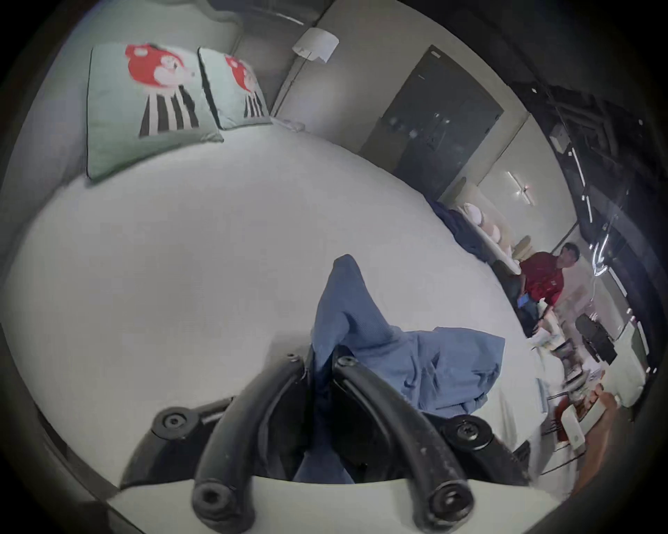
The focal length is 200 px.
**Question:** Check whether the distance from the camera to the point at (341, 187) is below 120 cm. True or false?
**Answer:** True.

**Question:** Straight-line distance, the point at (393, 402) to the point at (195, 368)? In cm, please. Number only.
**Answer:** 17.0

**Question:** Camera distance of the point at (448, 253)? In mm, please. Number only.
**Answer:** 627

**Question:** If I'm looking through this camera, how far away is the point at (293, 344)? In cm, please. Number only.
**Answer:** 19.7

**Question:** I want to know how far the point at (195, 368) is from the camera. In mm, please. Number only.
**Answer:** 136

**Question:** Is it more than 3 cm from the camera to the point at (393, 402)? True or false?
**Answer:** True.

